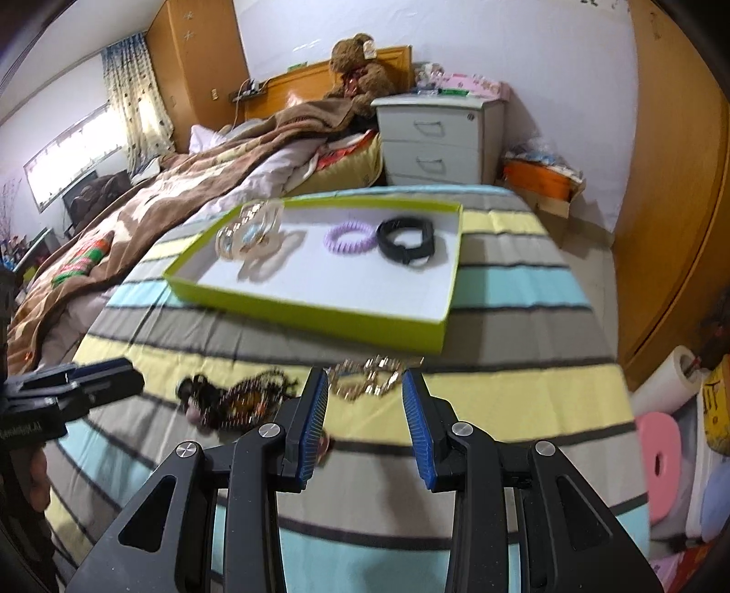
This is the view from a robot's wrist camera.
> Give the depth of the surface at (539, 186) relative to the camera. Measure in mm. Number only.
867
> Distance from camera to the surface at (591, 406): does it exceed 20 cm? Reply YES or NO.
NO
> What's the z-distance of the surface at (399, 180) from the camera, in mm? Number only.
1010
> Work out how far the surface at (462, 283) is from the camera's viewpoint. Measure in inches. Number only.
8.5
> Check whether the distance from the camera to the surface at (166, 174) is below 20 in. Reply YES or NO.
NO
